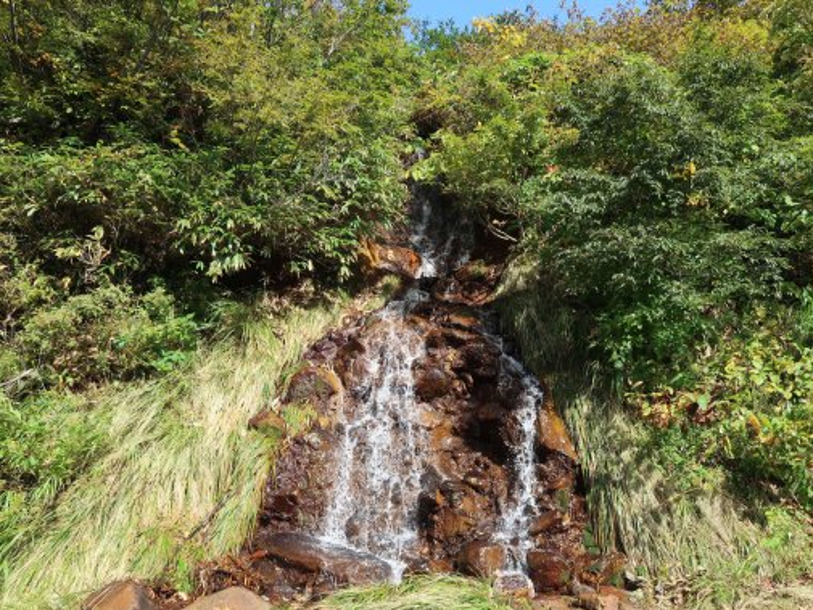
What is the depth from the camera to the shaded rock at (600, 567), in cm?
478.5
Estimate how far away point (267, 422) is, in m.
5.805
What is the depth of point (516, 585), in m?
4.855
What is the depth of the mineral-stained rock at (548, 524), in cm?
528.9
